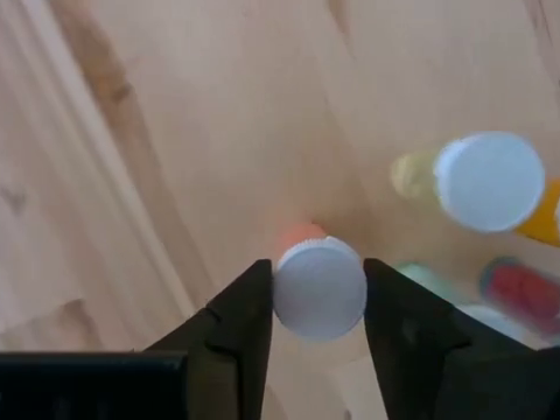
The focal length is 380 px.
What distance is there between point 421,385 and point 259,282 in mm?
39

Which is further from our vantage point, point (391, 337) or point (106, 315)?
point (106, 315)

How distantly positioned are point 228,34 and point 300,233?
0.09 metres

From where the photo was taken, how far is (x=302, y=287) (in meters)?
0.10

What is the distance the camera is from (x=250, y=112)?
163mm

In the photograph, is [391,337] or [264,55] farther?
[264,55]

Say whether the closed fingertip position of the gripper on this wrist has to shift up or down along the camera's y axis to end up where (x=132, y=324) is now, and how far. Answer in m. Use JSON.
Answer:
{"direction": "down", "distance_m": 0.033}

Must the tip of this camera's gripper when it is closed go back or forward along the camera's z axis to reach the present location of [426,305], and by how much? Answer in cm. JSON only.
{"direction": "back", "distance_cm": 3.4}

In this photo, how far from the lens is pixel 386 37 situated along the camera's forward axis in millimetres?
159

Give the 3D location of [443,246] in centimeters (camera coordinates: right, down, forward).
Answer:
(7.5, 1.7, 17.0)

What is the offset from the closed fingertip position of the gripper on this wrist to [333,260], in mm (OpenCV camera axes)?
(2, -7, -12)

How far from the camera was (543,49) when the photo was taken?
15.9 centimetres

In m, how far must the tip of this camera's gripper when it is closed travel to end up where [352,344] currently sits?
0.08

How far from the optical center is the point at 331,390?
0.18 m

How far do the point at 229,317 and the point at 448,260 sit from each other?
134mm

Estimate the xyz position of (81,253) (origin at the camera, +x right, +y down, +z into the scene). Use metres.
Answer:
(-0.090, 0.020, 0.171)

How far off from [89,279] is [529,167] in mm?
175

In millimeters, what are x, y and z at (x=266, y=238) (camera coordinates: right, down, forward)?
(-6, 13, 170)

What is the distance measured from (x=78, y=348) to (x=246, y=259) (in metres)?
0.09

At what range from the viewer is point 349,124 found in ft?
0.54

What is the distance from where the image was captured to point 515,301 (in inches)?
6.06

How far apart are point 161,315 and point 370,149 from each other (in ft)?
0.40

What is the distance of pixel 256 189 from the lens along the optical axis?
167mm

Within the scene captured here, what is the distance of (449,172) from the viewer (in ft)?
0.33

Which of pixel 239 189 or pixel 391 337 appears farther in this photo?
pixel 239 189
